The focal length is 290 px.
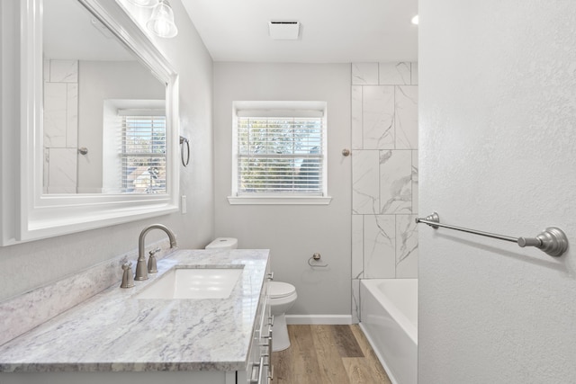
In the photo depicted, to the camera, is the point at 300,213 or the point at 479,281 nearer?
the point at 479,281

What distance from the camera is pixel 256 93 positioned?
2781mm

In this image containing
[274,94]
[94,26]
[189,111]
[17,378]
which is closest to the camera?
[17,378]

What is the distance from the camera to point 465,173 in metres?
1.00

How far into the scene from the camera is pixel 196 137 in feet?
7.28

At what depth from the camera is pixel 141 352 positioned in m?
0.65

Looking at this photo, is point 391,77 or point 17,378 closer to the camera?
point 17,378

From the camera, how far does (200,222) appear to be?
232cm

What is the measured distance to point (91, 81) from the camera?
1004 mm

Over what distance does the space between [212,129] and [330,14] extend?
1.39 meters

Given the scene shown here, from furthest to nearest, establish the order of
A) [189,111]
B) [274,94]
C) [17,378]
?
[274,94] → [189,111] → [17,378]

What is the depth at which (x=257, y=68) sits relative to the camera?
278 cm

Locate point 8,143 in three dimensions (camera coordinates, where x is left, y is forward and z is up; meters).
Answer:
(0.66, 0.70, 0.12)

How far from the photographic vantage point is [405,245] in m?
2.80

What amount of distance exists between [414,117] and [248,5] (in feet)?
5.77

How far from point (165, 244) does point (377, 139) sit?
207 cm

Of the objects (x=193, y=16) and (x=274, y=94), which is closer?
(x=193, y=16)

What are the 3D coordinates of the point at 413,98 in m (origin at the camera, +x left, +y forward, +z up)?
(-1.19, 2.79, 0.89)

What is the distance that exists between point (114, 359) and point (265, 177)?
2298 mm

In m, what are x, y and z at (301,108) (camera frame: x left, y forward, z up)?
(-0.13, 2.88, 0.82)

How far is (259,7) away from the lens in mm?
1971

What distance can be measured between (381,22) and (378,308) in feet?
7.00

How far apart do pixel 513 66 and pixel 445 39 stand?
410 millimetres
